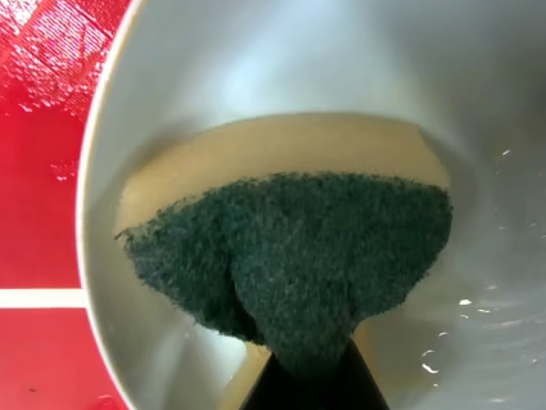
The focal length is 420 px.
sponge in view: Yes.
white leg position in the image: No white leg visible.
